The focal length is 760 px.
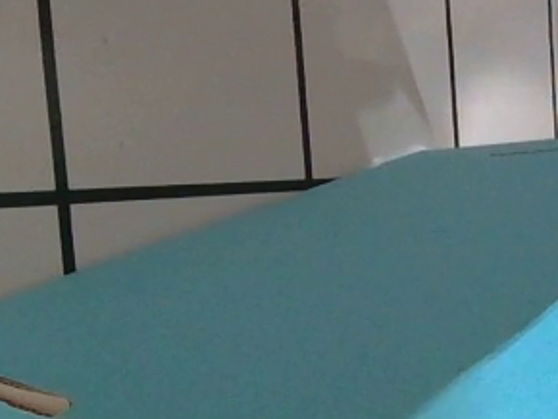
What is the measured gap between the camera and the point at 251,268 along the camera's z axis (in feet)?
0.549

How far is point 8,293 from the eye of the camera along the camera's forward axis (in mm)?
191

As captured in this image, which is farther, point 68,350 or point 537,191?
point 537,191

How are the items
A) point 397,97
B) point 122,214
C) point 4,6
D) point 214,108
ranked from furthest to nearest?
1. point 397,97
2. point 214,108
3. point 122,214
4. point 4,6

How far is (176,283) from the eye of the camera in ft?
0.549

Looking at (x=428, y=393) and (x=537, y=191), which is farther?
(x=537, y=191)

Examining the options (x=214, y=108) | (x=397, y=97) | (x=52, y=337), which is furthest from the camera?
(x=397, y=97)

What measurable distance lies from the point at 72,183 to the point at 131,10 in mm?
55

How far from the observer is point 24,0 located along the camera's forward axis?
201 mm

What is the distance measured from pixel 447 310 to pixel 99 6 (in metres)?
0.143

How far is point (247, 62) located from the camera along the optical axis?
25.8 cm

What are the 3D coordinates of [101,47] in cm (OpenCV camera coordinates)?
(-5.0, -4.5, 21.6)

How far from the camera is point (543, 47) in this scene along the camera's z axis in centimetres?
41.2

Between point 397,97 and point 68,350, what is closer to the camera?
point 68,350

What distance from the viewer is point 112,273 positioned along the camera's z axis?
7.56 inches

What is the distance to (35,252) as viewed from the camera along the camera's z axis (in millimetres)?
197

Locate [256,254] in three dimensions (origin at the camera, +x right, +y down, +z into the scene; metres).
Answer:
(-0.005, 0.011, 0.179)

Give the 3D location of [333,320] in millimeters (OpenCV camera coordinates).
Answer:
(9, 18, 126)

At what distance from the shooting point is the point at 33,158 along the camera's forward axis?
199mm

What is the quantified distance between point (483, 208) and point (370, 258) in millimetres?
40

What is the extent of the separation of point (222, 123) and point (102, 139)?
46 millimetres

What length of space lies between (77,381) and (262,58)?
0.543ft

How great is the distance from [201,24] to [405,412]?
7.02 inches
